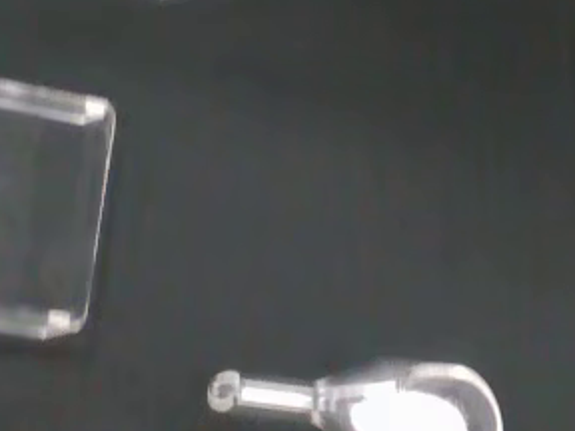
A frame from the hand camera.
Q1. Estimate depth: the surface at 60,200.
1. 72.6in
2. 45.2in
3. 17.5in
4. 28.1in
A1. 3

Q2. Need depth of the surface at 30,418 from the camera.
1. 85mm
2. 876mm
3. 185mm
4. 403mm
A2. 4

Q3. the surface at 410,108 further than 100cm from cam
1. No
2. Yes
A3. 1

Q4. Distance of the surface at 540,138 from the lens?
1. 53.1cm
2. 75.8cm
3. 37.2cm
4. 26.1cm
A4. 1

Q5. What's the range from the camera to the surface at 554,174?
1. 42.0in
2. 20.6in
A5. 2

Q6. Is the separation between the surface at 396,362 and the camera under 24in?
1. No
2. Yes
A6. 2

